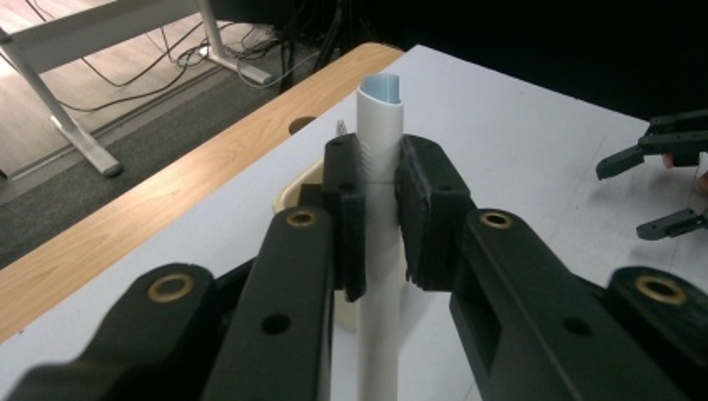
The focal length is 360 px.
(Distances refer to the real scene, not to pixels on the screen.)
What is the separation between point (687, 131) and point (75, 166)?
1.71m

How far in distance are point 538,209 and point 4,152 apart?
6.186 ft

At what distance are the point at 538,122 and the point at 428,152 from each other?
16.64 inches

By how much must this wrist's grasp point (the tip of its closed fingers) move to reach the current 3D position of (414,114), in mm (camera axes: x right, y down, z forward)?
(73, -106, 358)

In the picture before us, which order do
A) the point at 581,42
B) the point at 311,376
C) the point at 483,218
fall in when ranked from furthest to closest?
the point at 581,42
the point at 483,218
the point at 311,376

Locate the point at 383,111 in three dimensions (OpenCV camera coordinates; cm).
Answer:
(0.8, -2.4, 9.6)

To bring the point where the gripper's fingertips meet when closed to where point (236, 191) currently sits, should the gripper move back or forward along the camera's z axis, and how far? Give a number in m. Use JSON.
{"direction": "forward", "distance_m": 0.276}

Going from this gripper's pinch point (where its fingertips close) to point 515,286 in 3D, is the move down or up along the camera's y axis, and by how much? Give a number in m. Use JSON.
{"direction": "down", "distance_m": 0.019}

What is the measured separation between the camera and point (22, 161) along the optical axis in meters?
1.38

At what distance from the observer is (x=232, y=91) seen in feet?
5.61

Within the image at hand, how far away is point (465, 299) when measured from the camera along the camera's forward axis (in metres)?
0.08

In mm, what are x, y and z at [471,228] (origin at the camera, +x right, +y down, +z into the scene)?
(25, 6, 77)

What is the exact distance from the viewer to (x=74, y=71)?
5.988ft

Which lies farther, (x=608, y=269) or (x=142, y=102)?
(x=142, y=102)

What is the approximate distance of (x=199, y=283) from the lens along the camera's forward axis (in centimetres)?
6.4

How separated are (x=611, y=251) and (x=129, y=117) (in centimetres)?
178.3

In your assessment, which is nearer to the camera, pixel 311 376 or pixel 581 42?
pixel 311 376

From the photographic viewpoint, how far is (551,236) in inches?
13.36

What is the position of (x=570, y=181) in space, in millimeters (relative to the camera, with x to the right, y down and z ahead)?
(232, -21, 387)

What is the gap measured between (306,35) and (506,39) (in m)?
1.14

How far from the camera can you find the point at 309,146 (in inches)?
16.85

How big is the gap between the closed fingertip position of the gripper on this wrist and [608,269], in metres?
0.31

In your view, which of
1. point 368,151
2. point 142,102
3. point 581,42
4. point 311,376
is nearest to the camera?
point 311,376

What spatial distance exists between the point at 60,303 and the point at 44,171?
1.40 m

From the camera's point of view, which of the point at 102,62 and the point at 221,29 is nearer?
the point at 102,62

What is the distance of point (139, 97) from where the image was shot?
1.67 metres

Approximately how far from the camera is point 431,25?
1243 mm
